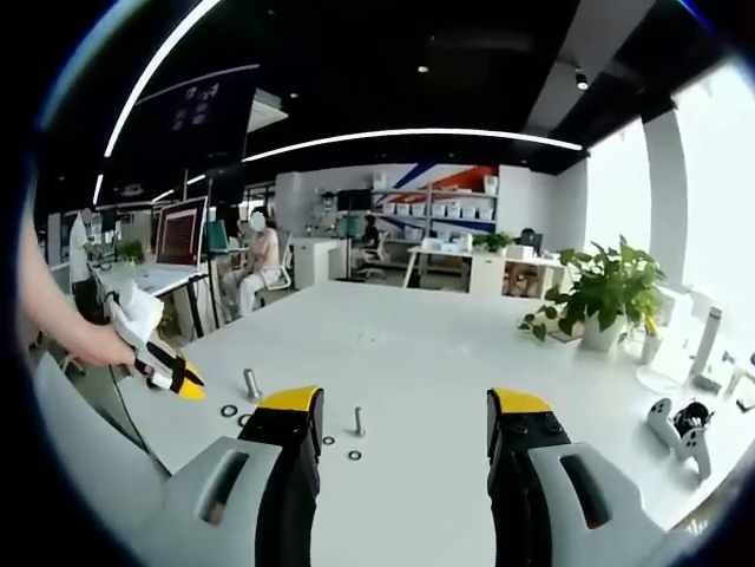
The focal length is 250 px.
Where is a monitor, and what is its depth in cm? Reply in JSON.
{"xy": [352, 200], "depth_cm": 426.7}
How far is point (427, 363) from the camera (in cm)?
56.6
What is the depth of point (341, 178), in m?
5.937
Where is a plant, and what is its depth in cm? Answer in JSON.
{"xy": [493, 241], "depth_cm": 330.8}
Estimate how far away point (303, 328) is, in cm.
70.7
